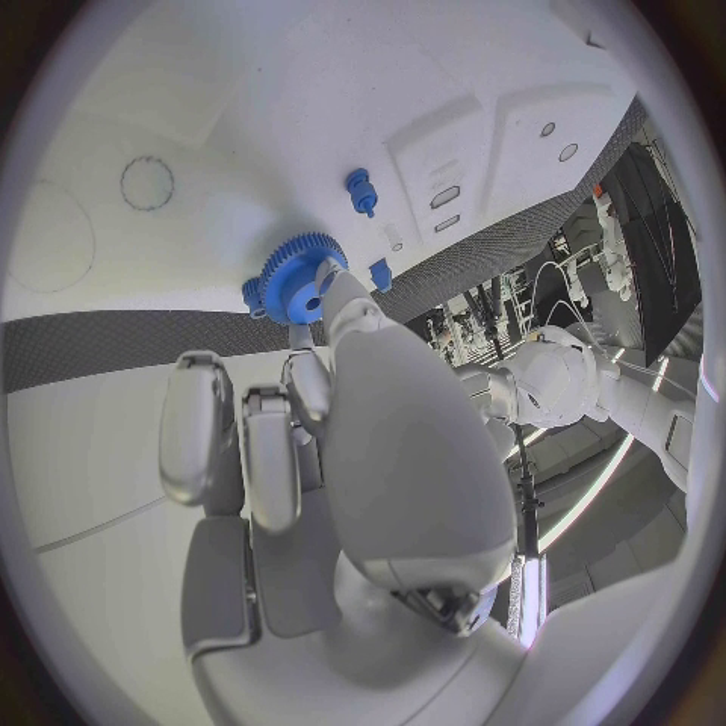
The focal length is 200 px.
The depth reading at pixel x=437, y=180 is 10.6 cm.
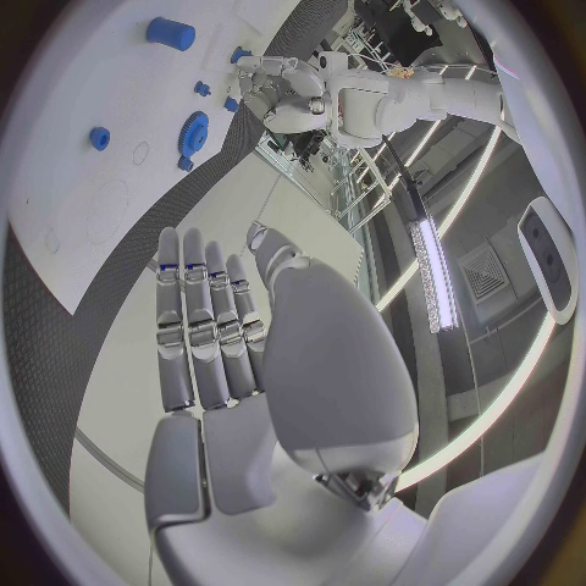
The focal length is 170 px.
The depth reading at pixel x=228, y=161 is 46.5 cm.
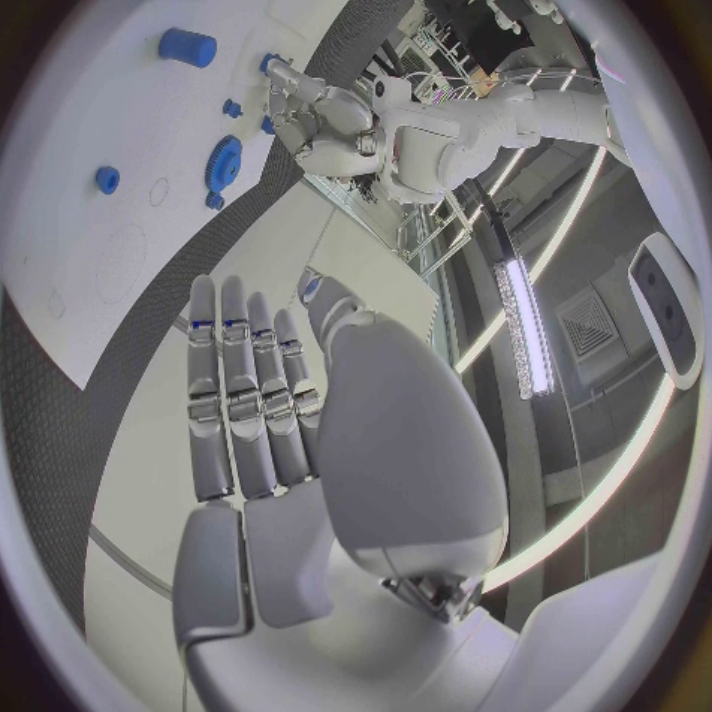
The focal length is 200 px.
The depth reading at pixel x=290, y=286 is 108.5 cm.
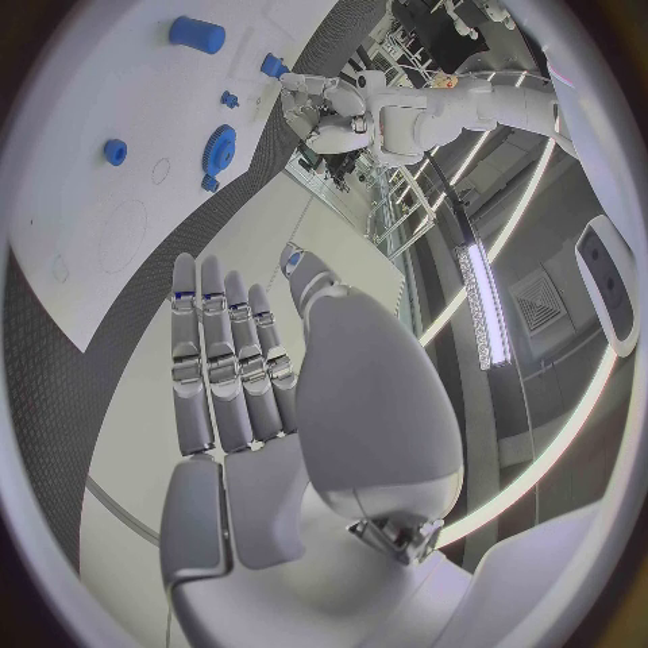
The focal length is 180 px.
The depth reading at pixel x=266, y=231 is 107.3 cm.
